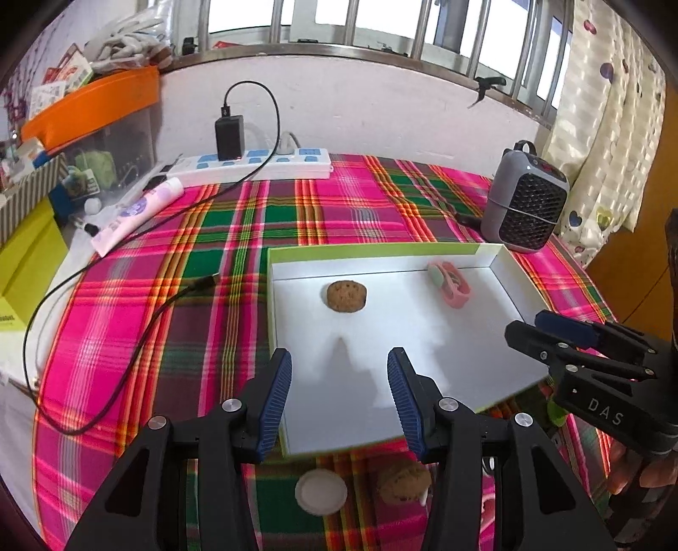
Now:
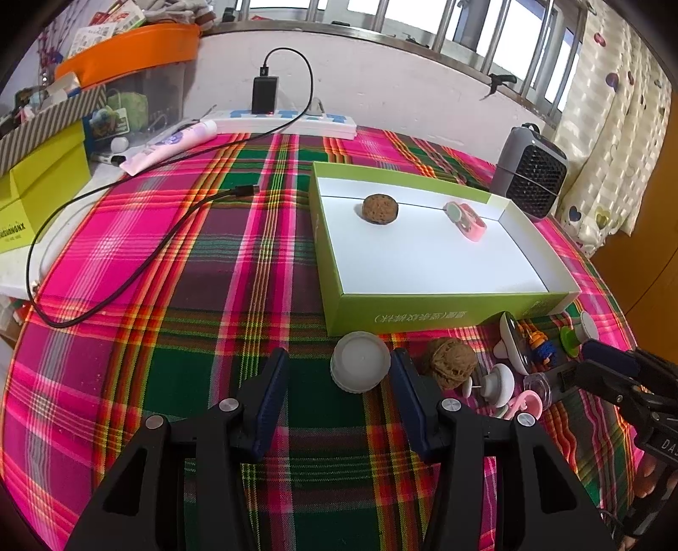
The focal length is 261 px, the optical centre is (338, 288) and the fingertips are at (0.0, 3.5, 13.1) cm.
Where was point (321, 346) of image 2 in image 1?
[285, 469]
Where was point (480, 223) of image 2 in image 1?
[464, 289]
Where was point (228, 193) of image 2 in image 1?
[188, 290]
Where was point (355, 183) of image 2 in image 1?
[318, 263]
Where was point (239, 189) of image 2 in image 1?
[197, 284]
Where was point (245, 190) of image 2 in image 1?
[204, 283]
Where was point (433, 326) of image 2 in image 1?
[394, 442]
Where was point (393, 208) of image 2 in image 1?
[359, 298]
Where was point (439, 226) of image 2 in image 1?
[417, 295]
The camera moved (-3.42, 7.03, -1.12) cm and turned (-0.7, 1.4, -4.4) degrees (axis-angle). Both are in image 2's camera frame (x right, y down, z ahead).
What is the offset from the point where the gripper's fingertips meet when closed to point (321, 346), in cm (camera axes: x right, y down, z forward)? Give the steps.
In image 1: (285, 469)
Lens distortion: too large to triangulate
Estimated depth ≈ 13.6 cm
Right of the camera = (x - centre x) × depth / focal length = (321 - 338) × 13.6 / 261 = -0.9 cm
Down from the camera = (y - centre y) × depth / focal length = (346 - 288) × 13.6 / 261 = 3.0 cm
From the fingertips = (right, down, depth) - fingertips = (-0.9, 3.0, 13.6) - (0.0, 3.5, 13.1) = (-0.9, -0.5, 0.5) cm
Would closing now pinch that exact spot? maybe
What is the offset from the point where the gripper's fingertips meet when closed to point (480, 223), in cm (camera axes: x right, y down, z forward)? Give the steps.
In image 1: (464, 289)
Lens distortion: too large to triangulate
Estimated depth ≈ 23.1 cm
Right of the camera ≈ 14.3 cm
Down from the camera ≈ -6.6 cm
From the fingertips = (right, down, depth) - fingertips = (14.3, -6.6, 23.1) - (0.0, 3.5, 13.1) = (14.3, -10.1, 10.0) cm
Would closing now pinch that exact spot? no
